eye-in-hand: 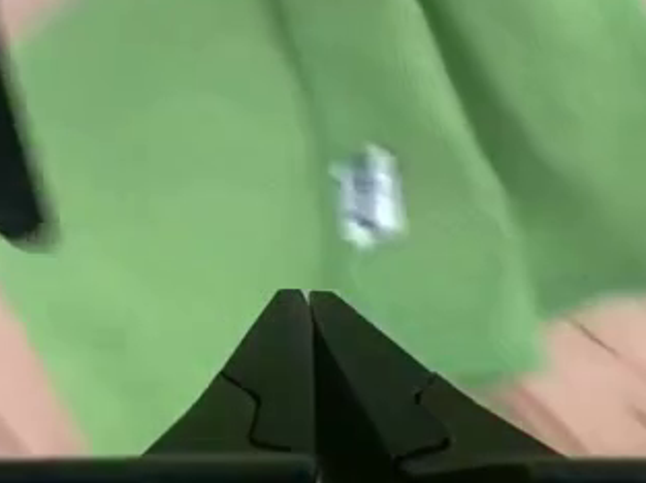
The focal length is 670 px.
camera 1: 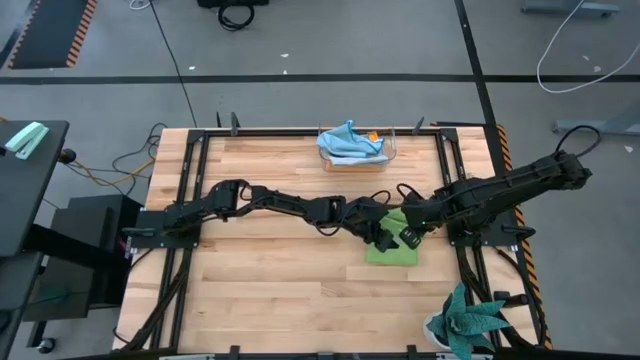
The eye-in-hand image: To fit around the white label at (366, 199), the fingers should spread 19 mm.
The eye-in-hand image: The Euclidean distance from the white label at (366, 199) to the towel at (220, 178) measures 46 mm.
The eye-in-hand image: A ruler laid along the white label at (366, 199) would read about 27 mm.
